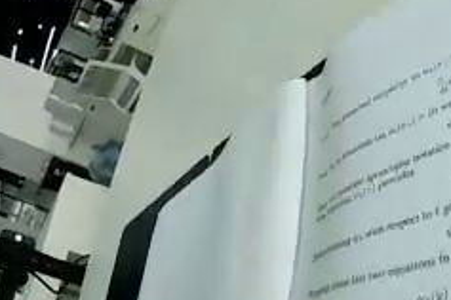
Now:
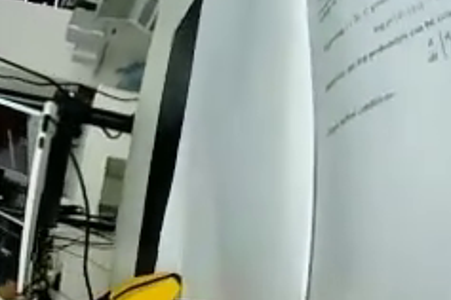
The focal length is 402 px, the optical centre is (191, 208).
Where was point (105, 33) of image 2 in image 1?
[84, 108]
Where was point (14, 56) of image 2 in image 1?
out of view
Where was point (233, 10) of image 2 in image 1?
out of view
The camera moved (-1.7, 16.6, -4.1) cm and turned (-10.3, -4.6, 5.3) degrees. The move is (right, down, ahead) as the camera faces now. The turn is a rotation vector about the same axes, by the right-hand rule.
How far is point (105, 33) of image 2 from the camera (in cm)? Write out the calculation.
In image 1: (84, 108)
Lens distortion: too large to triangulate
Estimated depth ~ 341.2 cm
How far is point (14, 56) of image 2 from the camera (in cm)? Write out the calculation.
In image 1: out of view, so can't triangulate
Estimated depth ~ 396.5 cm
